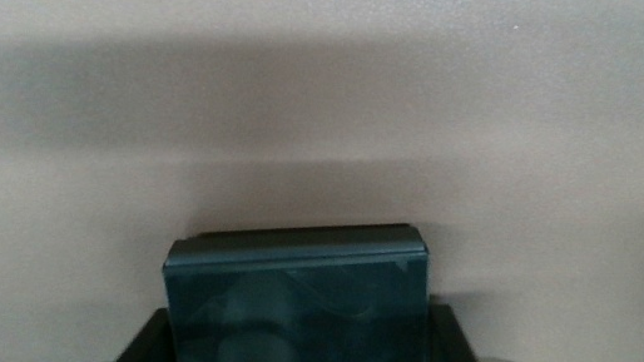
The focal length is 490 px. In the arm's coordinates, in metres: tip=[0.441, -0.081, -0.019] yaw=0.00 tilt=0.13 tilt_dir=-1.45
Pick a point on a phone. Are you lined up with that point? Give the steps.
Phone: at (296, 326)
Spot straight below the gripper: (304, 321)
Gap right in the image ≈ -0.001 m
Gap up in the image ≈ 0.020 m
Image right, in the arm's axes = (cos(yaw), sin(yaw)) = (cos(0.00), sin(0.00)) = (1.000, 0.000)
Image up, in the arm's axes = (-sin(yaw), cos(yaw)) = (0.000, 1.000)
Move = gap right · image right + gap up · image up = -0.001 · (1.000, 0.000) + 0.020 · (0.000, 1.000) = (-0.001, 0.020) m
Target = tip + move = (0.441, -0.081) + (-0.001, 0.020) = (0.440, -0.061) m
Length of the move = √((-0.001)² + 0.020²) = 0.02002 m
Lined up (within 0.02 m)? 0.02002 ≥ 0.02, so no
